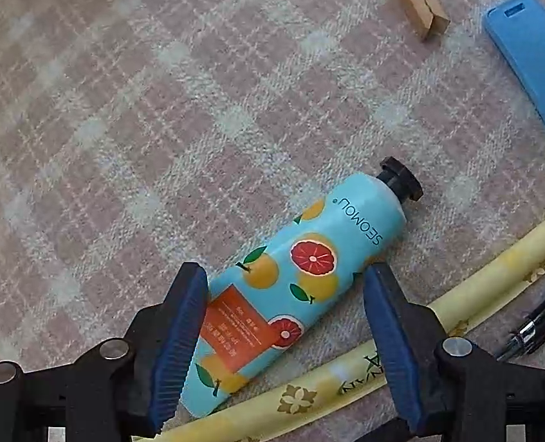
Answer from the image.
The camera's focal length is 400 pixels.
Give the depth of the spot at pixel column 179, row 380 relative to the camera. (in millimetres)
90mm

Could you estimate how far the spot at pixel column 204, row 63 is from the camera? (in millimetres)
144mm

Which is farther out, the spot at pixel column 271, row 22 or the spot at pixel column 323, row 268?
the spot at pixel column 271, row 22

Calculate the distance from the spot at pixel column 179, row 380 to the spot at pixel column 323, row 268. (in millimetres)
55mm

